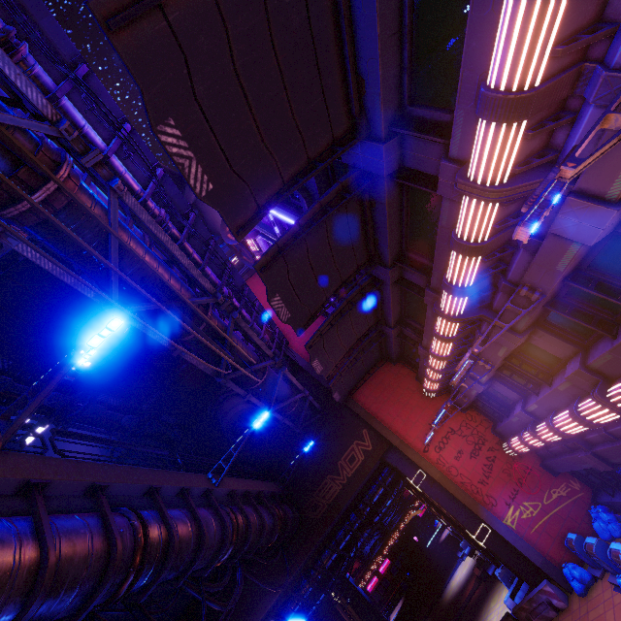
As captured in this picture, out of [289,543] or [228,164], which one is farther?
[289,543]

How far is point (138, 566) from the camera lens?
23.1ft

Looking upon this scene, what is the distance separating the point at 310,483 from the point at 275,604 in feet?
24.0

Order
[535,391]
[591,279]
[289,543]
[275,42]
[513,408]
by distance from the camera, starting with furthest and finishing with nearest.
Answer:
1. [289,543]
2. [513,408]
3. [535,391]
4. [591,279]
5. [275,42]

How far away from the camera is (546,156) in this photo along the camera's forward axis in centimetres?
559

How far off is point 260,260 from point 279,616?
23015mm

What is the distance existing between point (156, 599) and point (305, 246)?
17171mm

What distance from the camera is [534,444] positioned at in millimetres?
13172

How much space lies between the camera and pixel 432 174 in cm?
781

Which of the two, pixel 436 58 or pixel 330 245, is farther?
pixel 330 245

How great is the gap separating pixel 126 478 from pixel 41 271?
7.15m

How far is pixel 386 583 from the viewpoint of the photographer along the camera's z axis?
179ft

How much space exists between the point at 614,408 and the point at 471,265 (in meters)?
5.30

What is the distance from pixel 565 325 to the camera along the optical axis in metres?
8.86

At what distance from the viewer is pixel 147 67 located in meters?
4.32

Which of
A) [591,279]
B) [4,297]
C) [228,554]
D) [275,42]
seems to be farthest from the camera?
[228,554]

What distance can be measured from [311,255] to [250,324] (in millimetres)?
8431

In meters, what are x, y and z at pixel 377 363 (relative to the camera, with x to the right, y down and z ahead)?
(4.42, 3.46, 20.34)

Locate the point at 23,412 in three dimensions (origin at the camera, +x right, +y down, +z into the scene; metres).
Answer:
(-5.01, 1.79, 5.43)

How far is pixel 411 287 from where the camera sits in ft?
43.0

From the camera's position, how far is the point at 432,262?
35.1 feet

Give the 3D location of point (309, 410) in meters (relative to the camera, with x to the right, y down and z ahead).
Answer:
(-0.10, 6.68, 20.64)

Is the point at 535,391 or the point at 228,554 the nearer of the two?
the point at 228,554
